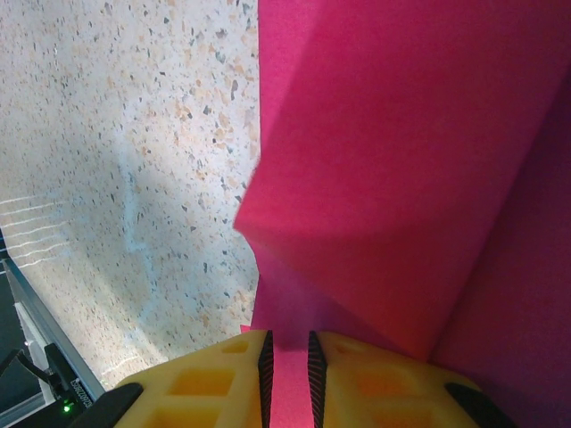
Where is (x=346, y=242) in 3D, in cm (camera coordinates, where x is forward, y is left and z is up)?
(7.4, -1.3, -0.5)

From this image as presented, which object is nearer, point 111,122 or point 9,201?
point 111,122

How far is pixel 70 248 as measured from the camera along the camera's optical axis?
0.241m

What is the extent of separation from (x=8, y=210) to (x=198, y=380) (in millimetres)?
428

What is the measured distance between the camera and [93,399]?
0.344m

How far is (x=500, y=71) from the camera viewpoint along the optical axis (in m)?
0.050

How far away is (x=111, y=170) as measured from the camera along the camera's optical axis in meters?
0.157

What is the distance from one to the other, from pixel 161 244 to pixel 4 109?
0.760ft

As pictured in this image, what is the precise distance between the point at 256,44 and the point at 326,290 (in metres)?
0.060

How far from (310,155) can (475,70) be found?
34 mm

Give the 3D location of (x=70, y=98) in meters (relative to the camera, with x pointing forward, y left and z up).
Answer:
(0.168, 0.105, 0.058)

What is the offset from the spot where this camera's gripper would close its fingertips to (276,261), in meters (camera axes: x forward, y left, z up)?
(-0.002, 0.004, 0.023)

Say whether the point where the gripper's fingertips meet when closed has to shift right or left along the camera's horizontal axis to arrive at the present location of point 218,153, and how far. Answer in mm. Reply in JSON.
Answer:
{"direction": "left", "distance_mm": 21}

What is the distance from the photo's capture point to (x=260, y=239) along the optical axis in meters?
0.094

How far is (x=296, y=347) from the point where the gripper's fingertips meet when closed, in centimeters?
0.3

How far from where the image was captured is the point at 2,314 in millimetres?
546

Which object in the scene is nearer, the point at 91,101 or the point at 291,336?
the point at 291,336

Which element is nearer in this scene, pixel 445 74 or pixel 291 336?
pixel 445 74

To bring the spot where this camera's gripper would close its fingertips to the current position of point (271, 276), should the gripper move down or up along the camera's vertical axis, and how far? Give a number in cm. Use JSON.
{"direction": "up", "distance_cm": 1.9}

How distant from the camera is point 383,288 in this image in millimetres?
71

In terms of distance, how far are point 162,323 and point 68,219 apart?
0.117 meters

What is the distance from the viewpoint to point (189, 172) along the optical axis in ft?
0.374

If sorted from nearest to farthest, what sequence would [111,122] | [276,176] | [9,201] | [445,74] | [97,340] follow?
1. [445,74]
2. [276,176]
3. [111,122]
4. [97,340]
5. [9,201]

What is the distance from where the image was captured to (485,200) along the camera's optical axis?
2.16 inches

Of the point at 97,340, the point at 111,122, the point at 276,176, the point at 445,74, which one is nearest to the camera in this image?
the point at 445,74

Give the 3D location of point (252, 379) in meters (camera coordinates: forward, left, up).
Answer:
(0.063, 0.006, -0.030)

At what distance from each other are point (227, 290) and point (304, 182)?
0.056 metres
